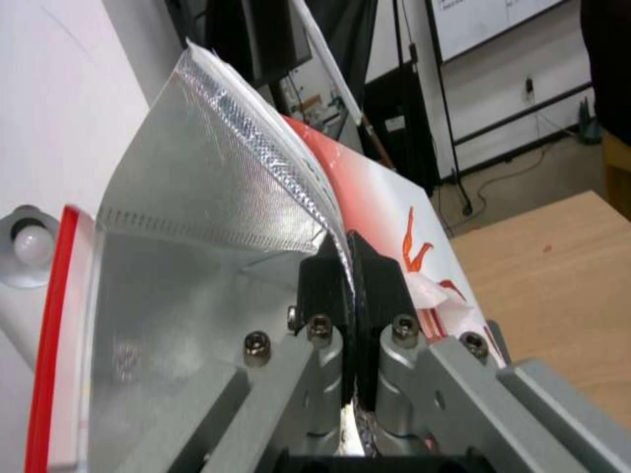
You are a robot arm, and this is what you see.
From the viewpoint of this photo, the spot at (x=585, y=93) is 2.280 metres away.
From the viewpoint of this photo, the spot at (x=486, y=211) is 2.176 metres away.
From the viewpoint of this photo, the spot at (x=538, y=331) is 0.452 metres away.
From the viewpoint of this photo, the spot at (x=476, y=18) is 2.041 metres away.
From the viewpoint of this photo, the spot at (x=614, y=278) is 0.458 metres away.
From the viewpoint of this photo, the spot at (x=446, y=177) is 2.654 metres away.
